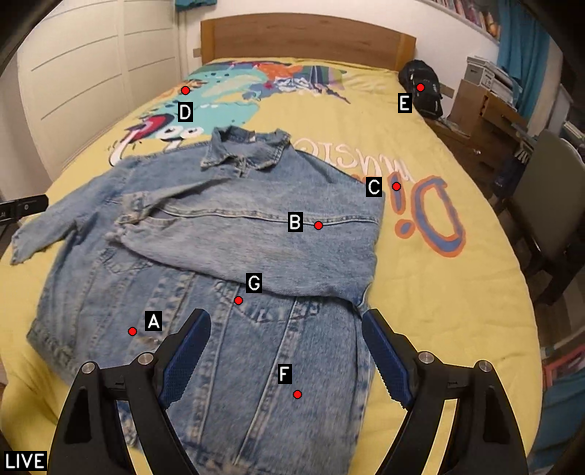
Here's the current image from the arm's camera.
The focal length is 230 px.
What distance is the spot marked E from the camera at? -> Roughly 100.1 centimetres
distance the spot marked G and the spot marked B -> Roughly 14.8 centimetres
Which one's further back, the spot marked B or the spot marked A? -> The spot marked B
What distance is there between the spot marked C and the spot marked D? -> Roughly 110.7 centimetres
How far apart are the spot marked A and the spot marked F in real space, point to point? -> Roughly 19.6 centimetres
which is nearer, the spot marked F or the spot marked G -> The spot marked F
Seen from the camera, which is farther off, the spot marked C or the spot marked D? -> The spot marked D
